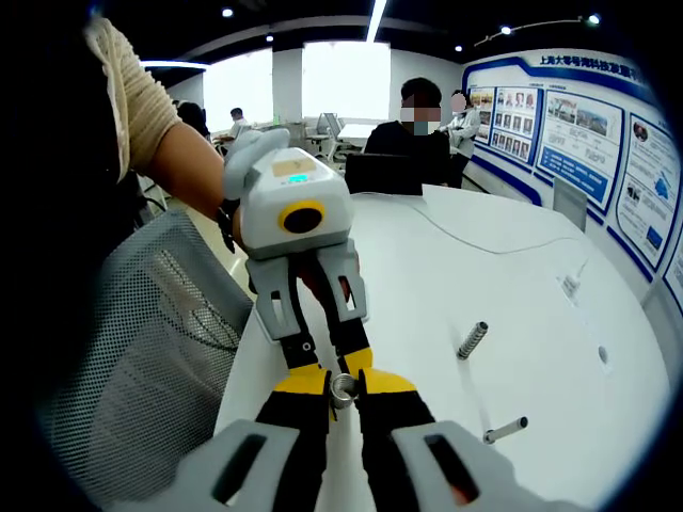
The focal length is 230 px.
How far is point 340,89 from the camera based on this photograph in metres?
3.276

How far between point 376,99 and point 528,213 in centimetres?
404.7

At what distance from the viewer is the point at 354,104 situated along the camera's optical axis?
347.0 centimetres

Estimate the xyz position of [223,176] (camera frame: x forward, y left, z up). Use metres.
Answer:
(0.117, 0.076, 0.054)

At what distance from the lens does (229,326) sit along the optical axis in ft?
0.865

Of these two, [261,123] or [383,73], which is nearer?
[383,73]

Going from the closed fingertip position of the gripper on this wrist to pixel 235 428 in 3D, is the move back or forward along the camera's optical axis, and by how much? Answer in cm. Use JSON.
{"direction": "back", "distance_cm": 7.8}

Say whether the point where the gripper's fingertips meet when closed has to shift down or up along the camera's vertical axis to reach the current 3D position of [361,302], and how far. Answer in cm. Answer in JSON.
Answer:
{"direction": "up", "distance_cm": 3.4}

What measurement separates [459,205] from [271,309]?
1.999 feet

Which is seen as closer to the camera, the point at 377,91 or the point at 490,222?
the point at 490,222

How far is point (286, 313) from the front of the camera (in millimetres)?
147

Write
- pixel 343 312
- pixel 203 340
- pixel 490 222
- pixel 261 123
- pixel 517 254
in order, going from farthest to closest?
pixel 261 123, pixel 490 222, pixel 517 254, pixel 203 340, pixel 343 312

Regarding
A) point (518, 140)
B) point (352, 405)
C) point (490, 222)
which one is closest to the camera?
point (352, 405)

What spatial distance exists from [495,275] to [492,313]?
98 mm

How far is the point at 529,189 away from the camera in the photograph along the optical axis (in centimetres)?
195.9

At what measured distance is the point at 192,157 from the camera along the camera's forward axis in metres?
0.200

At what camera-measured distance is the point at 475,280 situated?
0.329 metres

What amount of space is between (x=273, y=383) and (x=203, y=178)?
0.237m

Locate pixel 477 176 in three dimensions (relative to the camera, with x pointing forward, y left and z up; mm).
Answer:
(3198, -2279, 1515)

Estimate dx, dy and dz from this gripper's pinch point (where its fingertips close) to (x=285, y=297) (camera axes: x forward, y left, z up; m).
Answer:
(0.026, 0.046, 0.039)

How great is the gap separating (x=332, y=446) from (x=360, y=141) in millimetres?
2175

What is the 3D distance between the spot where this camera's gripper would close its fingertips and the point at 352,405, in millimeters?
94

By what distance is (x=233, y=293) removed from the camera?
0.866 feet

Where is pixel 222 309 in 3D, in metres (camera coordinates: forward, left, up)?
(0.255, 0.159, -0.059)

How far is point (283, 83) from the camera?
3.184m

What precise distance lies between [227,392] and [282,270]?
0.152 m
